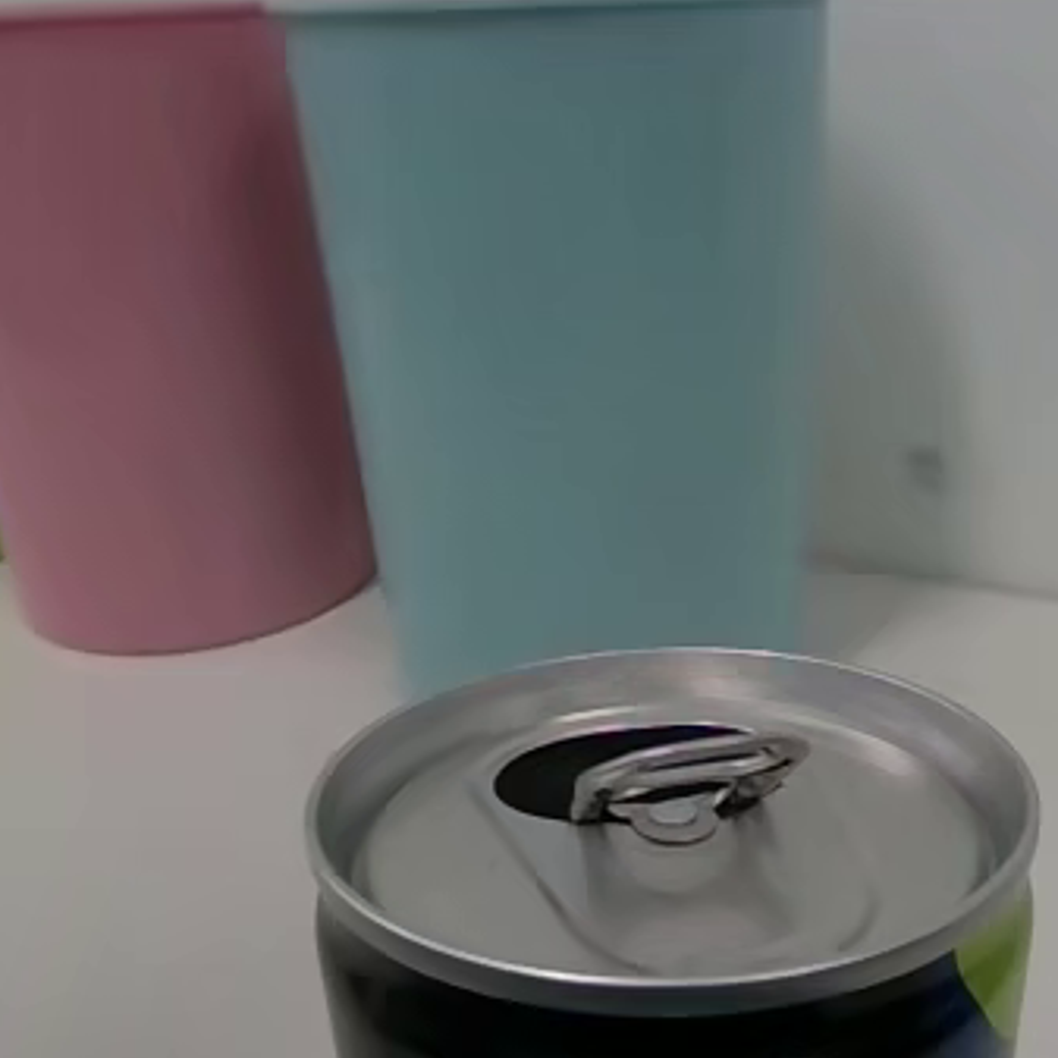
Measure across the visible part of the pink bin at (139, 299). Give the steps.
Real size ~ 21.7 cm
Opposite edges: (76, 15), (186, 652)
Size in pixels = sqrt((186 - 76)**2 + (652 - 15)**2) = 646 px
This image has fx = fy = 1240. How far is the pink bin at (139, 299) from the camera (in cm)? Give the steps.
Distance from the camera = focal length * real size / size in pixels = 1240 * 21.7 / 646 = 41.7 cm
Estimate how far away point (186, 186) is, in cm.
40.7
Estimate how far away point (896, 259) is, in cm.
46.4
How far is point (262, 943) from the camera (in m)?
0.33
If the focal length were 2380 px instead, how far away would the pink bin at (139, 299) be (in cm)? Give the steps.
Distance from the camera = focal length * real size / size in pixels = 2380 * 21.7 / 646 = 79.9 cm
